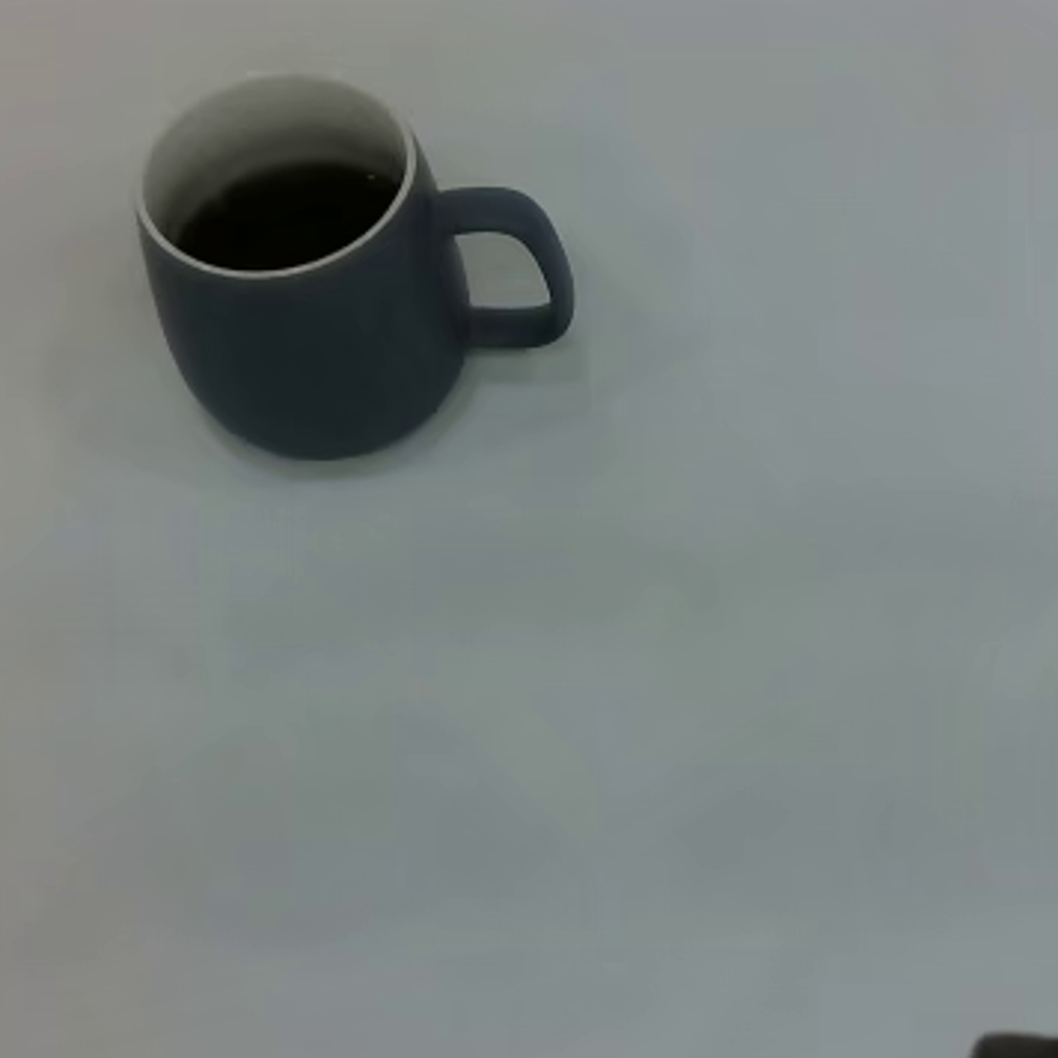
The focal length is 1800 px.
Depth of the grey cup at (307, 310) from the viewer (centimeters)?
51.6 centimeters.
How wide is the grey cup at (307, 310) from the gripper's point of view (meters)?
0.099 meters.
